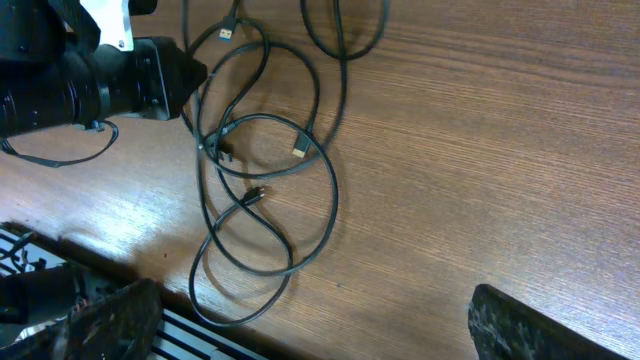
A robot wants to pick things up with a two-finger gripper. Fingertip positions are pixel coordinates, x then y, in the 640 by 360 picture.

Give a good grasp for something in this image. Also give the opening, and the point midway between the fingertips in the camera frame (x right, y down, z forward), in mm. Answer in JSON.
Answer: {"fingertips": [[241, 306], [246, 331]], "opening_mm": 27, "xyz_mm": [-81, 154, 356]}

